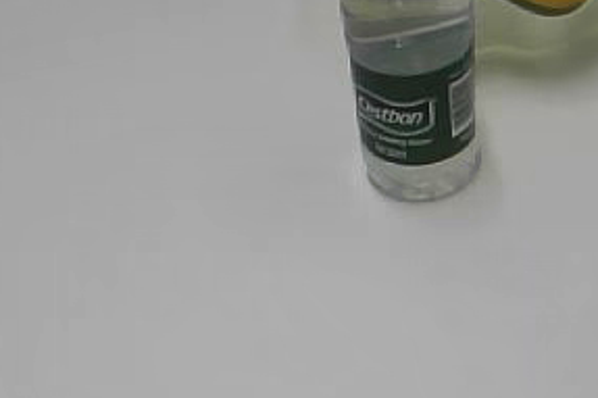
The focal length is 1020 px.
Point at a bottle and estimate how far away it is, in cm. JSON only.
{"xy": [409, 23], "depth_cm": 44.4}
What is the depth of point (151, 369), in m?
0.454
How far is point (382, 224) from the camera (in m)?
0.505
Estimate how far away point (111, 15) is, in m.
0.649
